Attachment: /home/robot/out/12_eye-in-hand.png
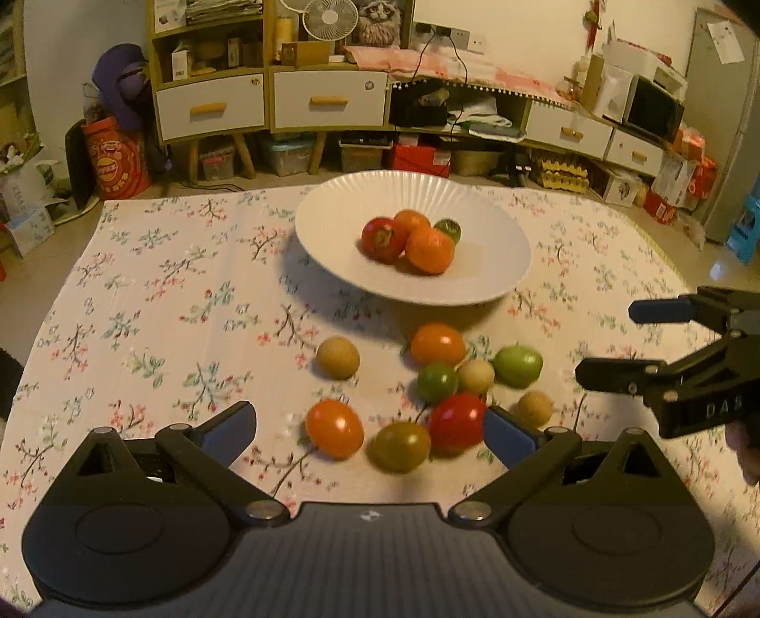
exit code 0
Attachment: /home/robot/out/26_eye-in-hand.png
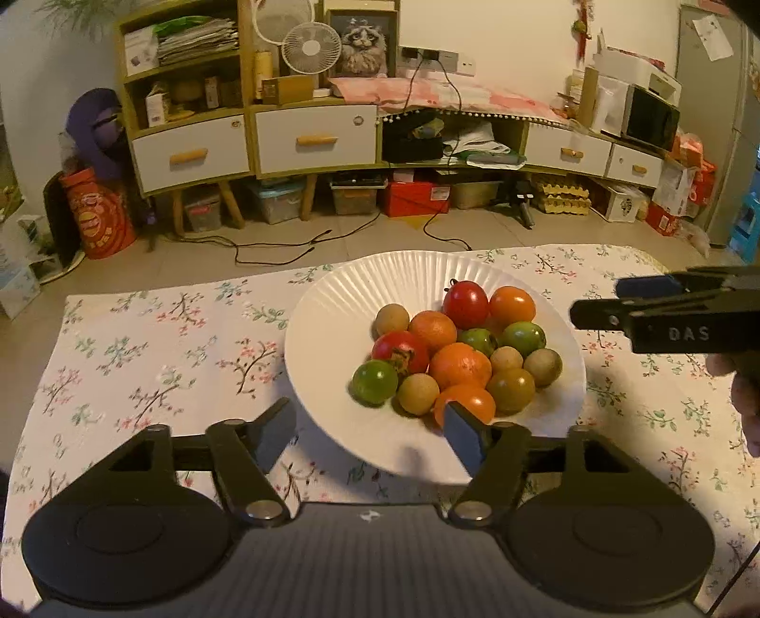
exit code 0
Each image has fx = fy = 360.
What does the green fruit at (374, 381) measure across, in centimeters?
2.8
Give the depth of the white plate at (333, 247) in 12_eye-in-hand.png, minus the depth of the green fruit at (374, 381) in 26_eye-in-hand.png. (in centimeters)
7.8
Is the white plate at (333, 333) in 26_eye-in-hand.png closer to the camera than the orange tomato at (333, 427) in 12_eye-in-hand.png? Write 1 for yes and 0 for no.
0
